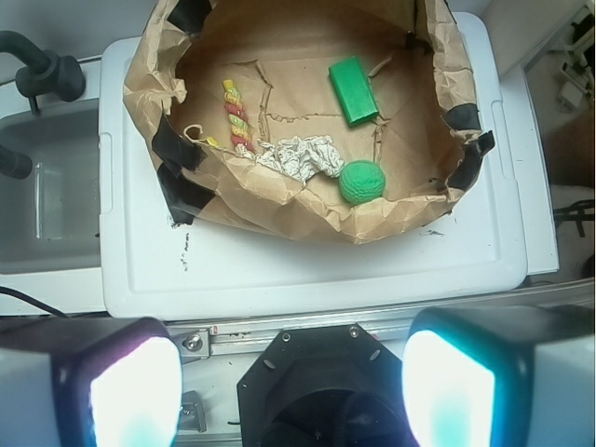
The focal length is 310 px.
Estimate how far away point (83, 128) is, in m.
0.32
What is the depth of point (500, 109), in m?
0.29
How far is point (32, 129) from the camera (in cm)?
32.1
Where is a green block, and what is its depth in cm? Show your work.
Position in the image: (353, 90)
Edge pixels: (342, 61), (366, 122)
Span in pixels = √((366 - 342)² + (122 - 61)²) = 66 px
Real span ≈ 6.6 cm
Distance = focal length · real span / span in pixels = 310 · 6.6 / 66 = 31.0 cm
